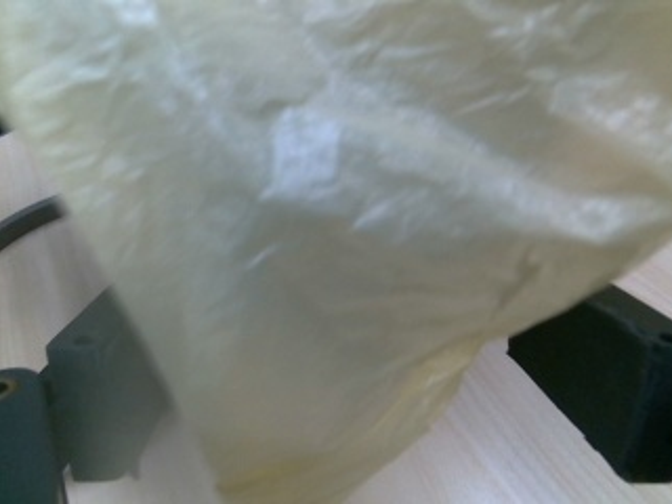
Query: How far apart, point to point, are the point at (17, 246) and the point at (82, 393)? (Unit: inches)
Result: 13.3 in
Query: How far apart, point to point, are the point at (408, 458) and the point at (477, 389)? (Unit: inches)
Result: 2.1 in
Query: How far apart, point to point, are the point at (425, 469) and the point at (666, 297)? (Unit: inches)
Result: 6.8 in
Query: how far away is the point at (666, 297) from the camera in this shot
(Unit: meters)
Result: 0.273 m
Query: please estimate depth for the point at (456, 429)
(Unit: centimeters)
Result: 23.6 cm
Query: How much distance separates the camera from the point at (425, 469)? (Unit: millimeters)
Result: 226 mm
